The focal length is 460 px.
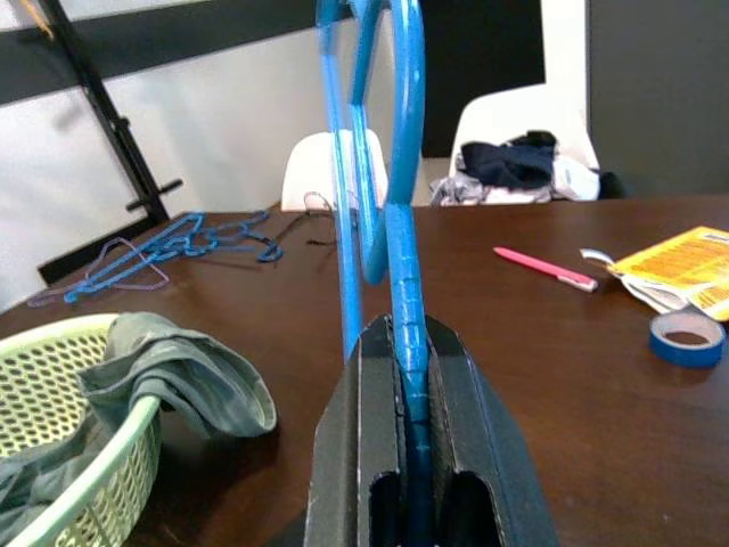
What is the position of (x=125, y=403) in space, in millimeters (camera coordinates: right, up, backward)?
(-163, -97, -316)

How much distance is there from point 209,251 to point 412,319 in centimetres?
75.3

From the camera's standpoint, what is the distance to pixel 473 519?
0.065 m

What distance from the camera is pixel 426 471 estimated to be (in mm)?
77

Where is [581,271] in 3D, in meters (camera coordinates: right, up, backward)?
(0.220, -0.009, -0.464)

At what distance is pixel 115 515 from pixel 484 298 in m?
0.351

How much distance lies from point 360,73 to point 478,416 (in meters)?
0.120

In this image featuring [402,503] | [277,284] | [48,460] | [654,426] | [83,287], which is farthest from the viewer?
[83,287]

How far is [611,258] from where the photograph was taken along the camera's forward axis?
18.50 inches

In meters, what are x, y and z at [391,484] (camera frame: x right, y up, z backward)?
(0.004, -0.031, -0.065)

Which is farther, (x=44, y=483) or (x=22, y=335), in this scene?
(x=22, y=335)

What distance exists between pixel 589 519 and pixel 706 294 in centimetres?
22.3

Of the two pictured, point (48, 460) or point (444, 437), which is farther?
point (48, 460)

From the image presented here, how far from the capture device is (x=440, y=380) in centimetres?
8.0

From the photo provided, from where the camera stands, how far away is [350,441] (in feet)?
0.231

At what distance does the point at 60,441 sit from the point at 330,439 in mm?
424

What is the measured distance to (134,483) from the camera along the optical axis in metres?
0.299

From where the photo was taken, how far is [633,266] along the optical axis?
437 mm

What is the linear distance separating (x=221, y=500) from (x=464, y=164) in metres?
0.867

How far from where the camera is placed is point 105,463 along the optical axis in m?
0.250

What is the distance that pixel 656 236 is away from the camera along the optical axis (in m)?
0.482

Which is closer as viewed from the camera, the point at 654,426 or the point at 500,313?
the point at 654,426

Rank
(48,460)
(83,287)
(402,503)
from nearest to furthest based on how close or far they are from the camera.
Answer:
(402,503) → (48,460) → (83,287)
